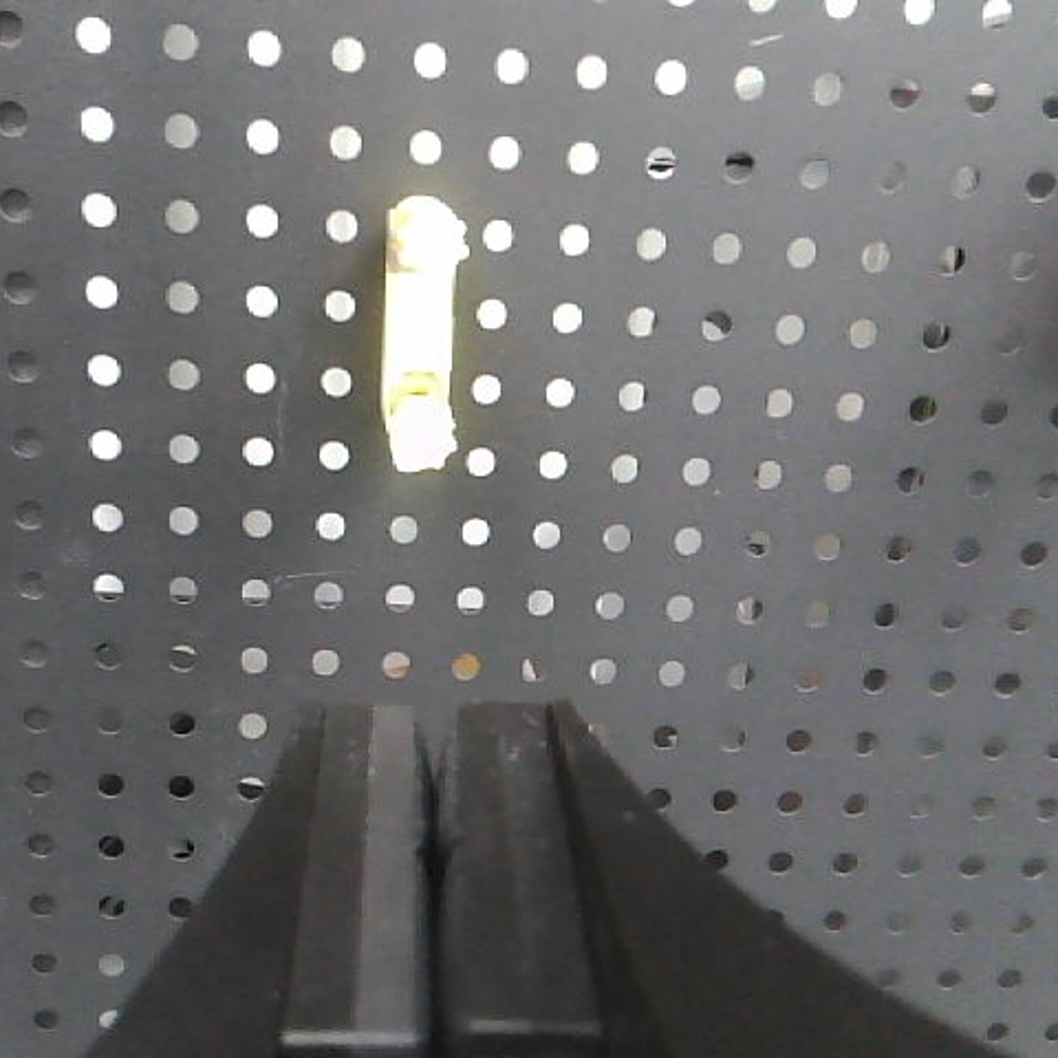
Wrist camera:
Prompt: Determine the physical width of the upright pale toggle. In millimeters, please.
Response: 14 millimeters

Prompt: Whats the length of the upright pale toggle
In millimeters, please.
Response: 56 millimeters

